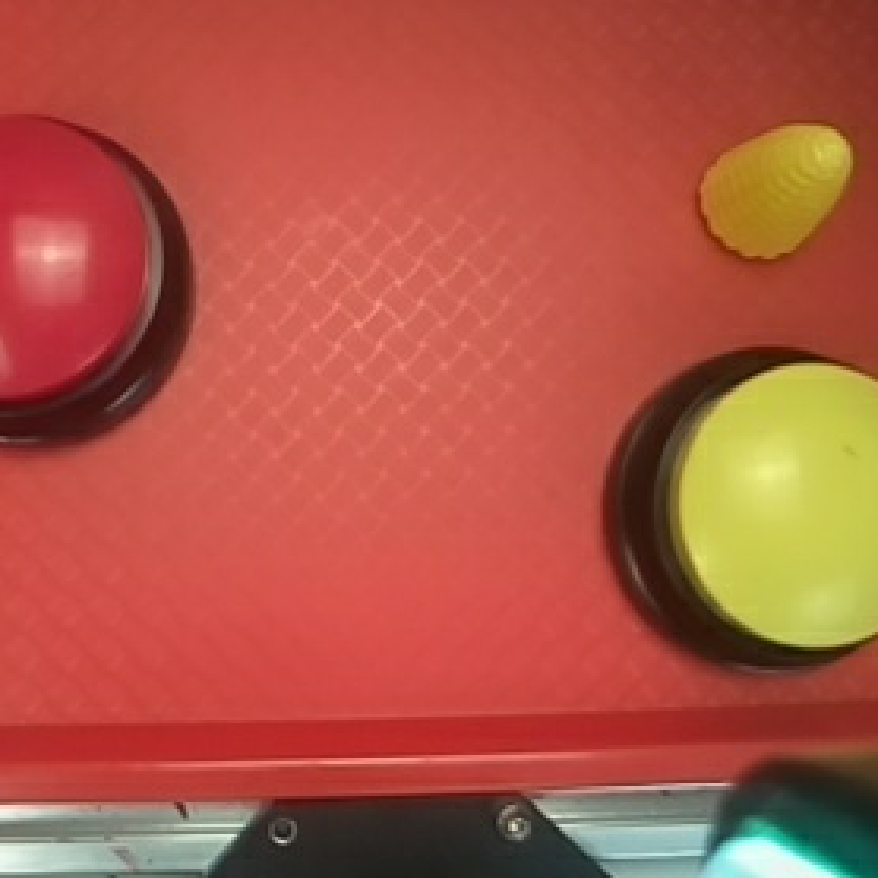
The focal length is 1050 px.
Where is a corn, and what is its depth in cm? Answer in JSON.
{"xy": [775, 191], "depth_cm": 25.7}
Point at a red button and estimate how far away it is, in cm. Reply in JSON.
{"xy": [17, 266], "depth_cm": 23.1}
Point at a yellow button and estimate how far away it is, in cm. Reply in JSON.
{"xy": [810, 506], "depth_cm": 24.5}
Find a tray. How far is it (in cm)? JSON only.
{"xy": [317, 686], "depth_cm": 27.9}
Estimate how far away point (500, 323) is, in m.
0.283
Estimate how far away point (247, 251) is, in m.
0.282
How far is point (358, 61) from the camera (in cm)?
28.5
